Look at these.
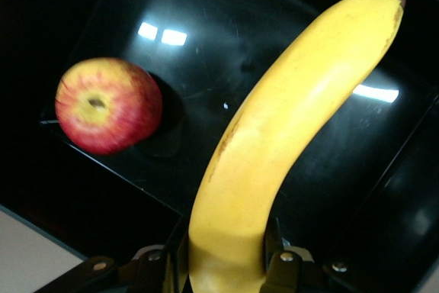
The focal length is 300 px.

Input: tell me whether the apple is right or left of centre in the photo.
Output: left
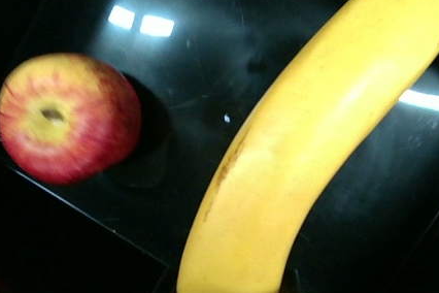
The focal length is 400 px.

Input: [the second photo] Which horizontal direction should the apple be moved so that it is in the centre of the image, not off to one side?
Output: right
